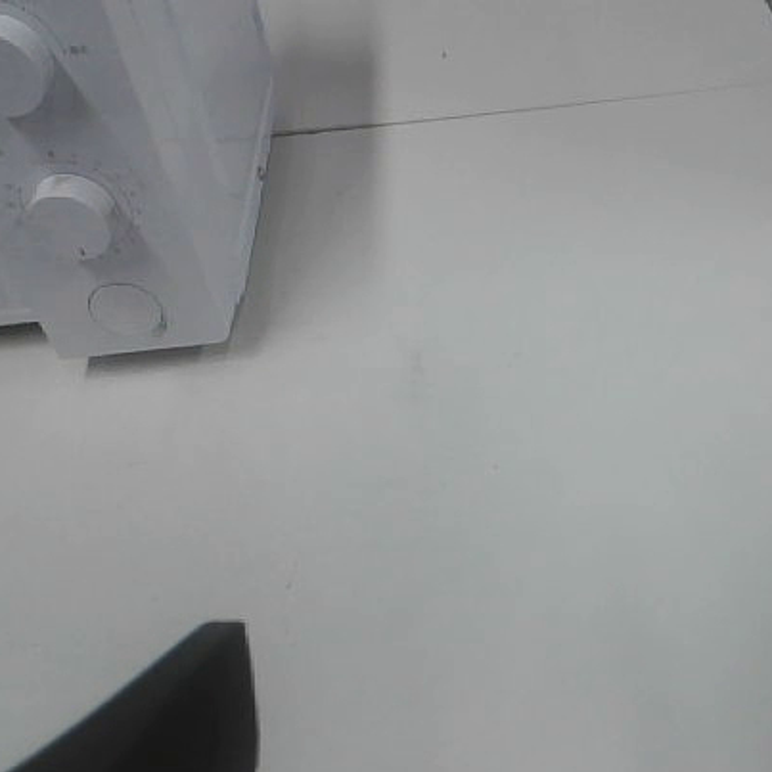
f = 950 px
**Pulling the microwave near [87, 135] toward the side edge of the photo it's closest to: left or right?**
Left.

**Rotate the picture 90 degrees anticlockwise: which edge, top or bottom, is the microwave near [87, 135] now closer to?**
Bottom.

